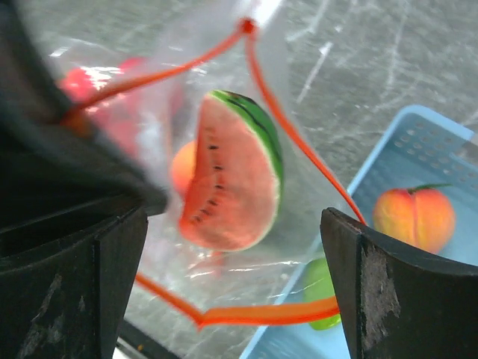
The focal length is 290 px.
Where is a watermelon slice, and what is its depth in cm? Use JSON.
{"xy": [234, 190], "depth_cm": 19.8}
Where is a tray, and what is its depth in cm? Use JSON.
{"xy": [423, 149], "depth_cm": 30.6}
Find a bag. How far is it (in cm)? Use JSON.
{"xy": [191, 100], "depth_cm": 39.3}
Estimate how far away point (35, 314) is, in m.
0.067
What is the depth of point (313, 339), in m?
0.309
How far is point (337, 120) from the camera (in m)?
0.367
